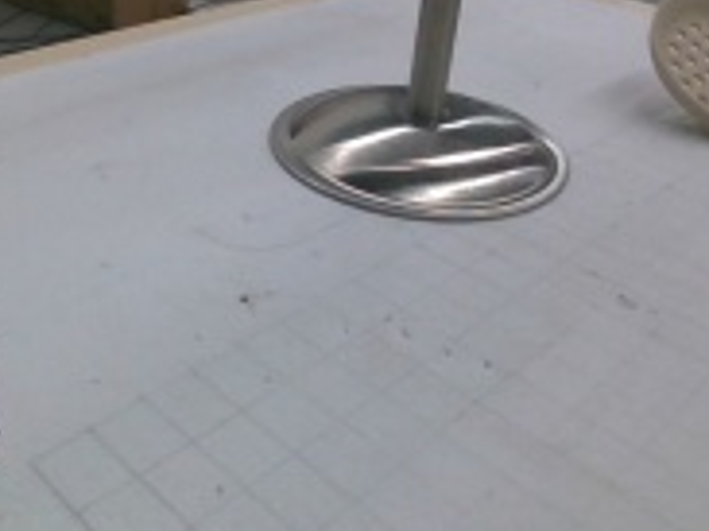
(1) Which sits closer to the camera, the point at (91, 83) or the point at (559, 486), in this frame?
1) the point at (559, 486) 2) the point at (91, 83)
Solution: 1
(2) Camera-to-point at (381, 459) range?
1) 253 mm 2) 170 mm
Solution: 1
(3) Checking: how far is the point at (304, 288) from my camera right now?
1) 321 mm 2) 529 mm 3) 195 mm 4) 869 mm
Solution: 1
(4) What is the direct line distance between the point at (277, 470) and the point at (559, 486)?
1) 44 mm 2) 83 mm 3) 24 mm 4) 13 mm
Solution: 2
